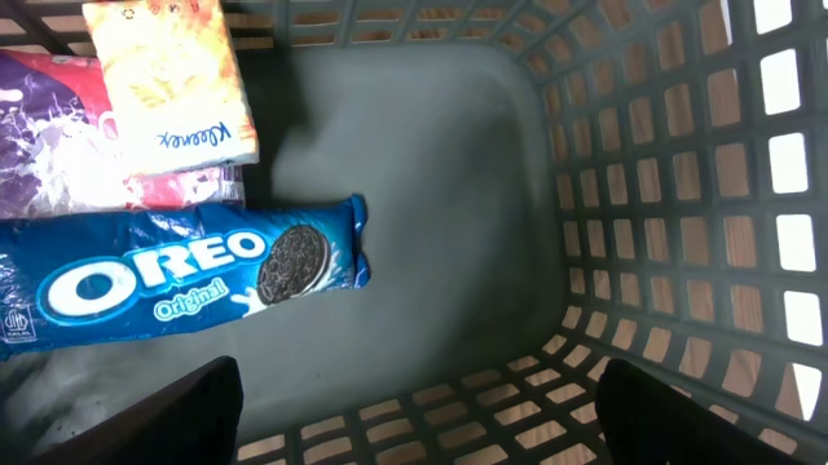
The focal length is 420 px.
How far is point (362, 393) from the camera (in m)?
0.279
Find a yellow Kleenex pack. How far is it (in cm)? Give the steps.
Pixel: (170, 83)
Edges: (109, 99), (236, 64)
Apparent size = √((236 − 109)² + (99 − 64)²) = 132 px
Actual size ≈ 5.2 cm
Distance from the camera = focal length × actual size / apparent size = 420 × 5.2 / 132 = 16.5 cm
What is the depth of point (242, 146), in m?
0.182
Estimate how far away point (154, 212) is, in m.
0.191
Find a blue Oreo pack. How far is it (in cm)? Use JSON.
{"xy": [183, 273], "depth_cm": 19.2}
